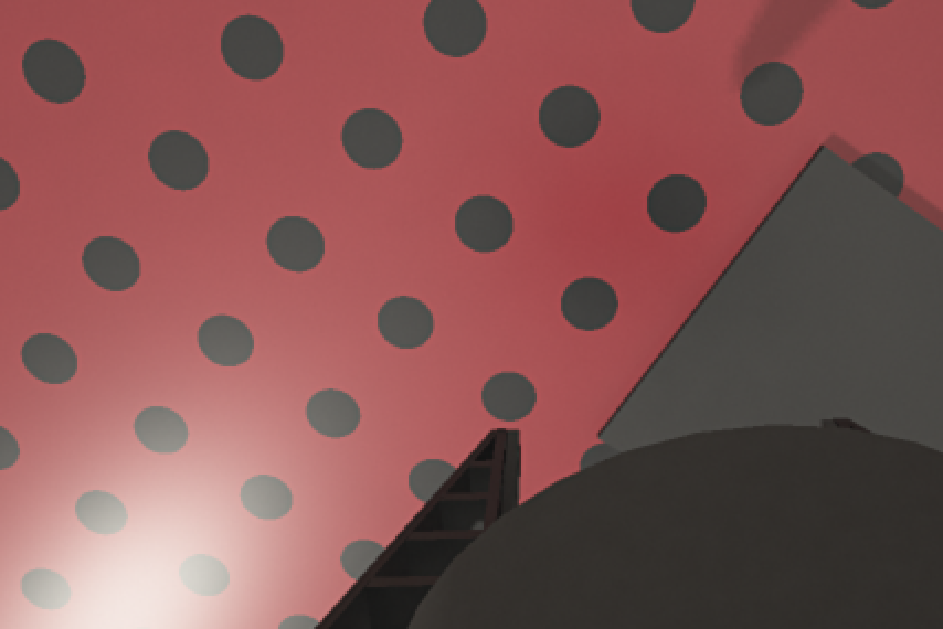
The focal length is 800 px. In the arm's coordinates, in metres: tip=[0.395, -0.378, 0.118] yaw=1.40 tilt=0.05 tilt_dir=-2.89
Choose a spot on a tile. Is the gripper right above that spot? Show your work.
Tile: pixel (860, 334)
Going straight down, the gripper lands at: (641, 323)
Offset right in the image ~ 0.054 m
Offset up in the image ~ -0.003 m
Image right, in the arm's axes = (cos(yaw), sin(yaw)) = (cos(1.40), sin(1.40)) = (0.170, 0.985)
Image up, in the arm's axes = (-sin(yaw), cos(yaw)) = (-0.985, 0.170)
Move = offset right * image right + offset up * image up = 0.054 * (0.170, 0.985) + (-0.003) * (-0.985, 0.170) = (0.012, 0.053) m
Target = tip + move = (0.395, -0.378) + (0.012, 0.053) = (0.407, -0.325) m
Distance to move = sqrt(0.012**2 + 0.053**2) = 0.054 m
Lined up (within 0.02 m)? 0.054 >= 0.02, so no
